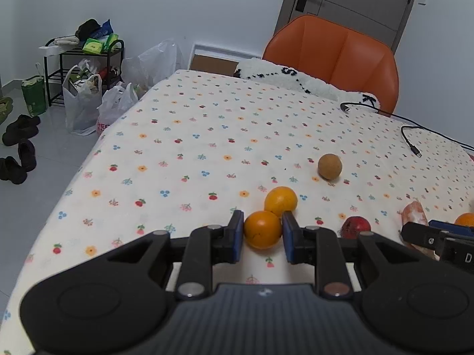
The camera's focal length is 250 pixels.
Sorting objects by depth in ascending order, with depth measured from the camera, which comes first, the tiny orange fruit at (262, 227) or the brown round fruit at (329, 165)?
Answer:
the tiny orange fruit
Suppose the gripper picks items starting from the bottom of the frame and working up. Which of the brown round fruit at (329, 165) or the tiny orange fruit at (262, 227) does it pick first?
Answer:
the tiny orange fruit
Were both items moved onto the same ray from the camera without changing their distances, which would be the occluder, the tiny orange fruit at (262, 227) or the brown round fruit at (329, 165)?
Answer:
the tiny orange fruit
